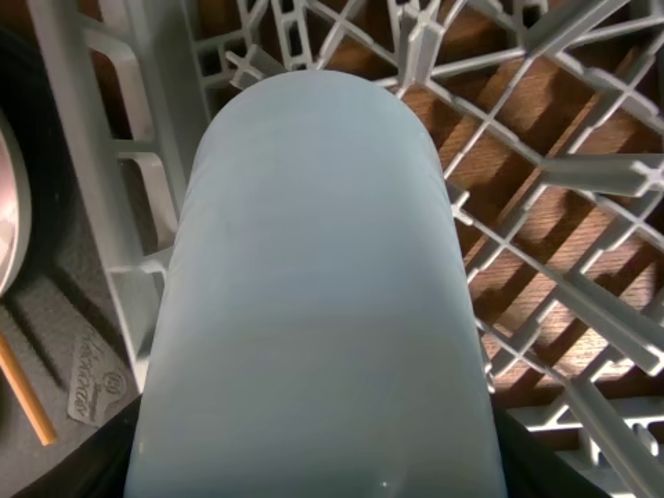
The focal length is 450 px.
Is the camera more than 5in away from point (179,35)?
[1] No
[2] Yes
[2]
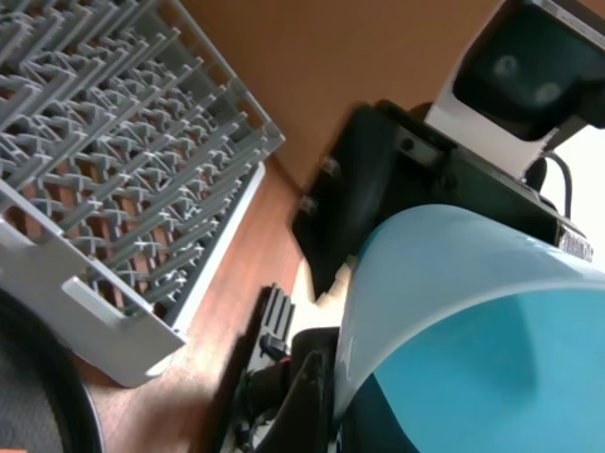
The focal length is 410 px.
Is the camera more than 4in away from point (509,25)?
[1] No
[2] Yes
[2]
